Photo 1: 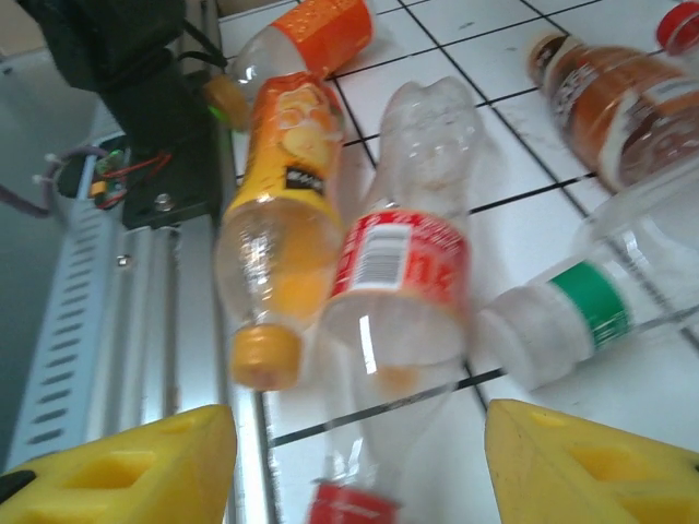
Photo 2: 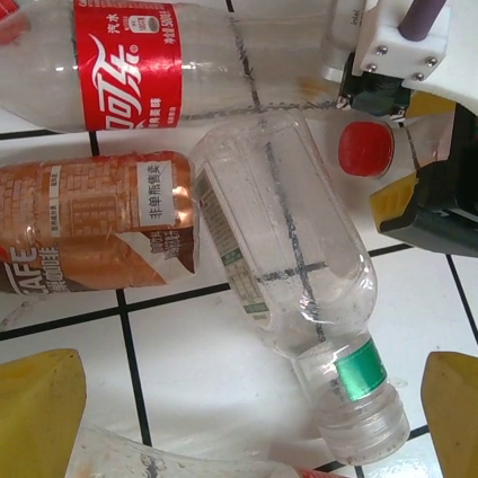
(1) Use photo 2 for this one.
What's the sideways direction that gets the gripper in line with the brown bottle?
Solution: left
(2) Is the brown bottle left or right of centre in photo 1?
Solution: right
